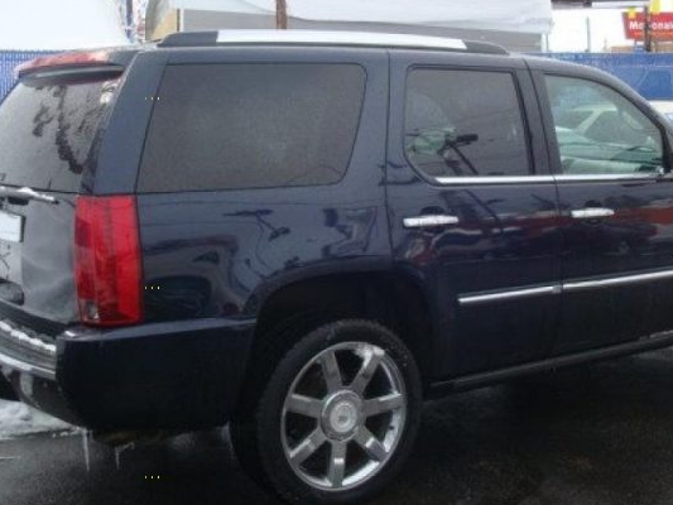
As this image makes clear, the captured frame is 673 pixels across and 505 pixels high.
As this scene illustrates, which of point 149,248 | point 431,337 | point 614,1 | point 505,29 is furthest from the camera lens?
point 614,1

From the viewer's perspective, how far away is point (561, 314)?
4.69m

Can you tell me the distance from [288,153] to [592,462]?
2031 mm

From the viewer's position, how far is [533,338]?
465 cm

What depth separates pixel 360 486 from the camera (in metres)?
4.19

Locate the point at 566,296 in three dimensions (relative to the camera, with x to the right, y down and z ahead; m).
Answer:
(1.07, 0.20, 4.68)

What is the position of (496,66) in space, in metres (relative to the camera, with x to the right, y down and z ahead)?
(0.75, -0.87, 4.68)

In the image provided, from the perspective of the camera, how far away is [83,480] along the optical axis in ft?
15.2

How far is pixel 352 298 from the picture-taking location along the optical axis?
4261 mm

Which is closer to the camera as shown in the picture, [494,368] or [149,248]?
[149,248]

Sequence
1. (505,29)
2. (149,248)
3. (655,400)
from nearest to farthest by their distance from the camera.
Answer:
(149,248), (655,400), (505,29)

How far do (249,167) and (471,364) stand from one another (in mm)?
1377

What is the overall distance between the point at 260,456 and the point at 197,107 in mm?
1351

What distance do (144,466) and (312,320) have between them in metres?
1.27

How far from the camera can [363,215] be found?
13.3ft

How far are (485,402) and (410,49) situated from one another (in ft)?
7.25

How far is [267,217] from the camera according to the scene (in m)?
3.87

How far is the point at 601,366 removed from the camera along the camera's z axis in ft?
20.9

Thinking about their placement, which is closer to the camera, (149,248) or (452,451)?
(149,248)

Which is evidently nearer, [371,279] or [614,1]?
[371,279]

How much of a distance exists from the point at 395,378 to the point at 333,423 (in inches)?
13.0

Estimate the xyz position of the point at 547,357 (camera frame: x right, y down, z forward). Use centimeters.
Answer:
(100, 50, 477)

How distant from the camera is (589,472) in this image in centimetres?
452
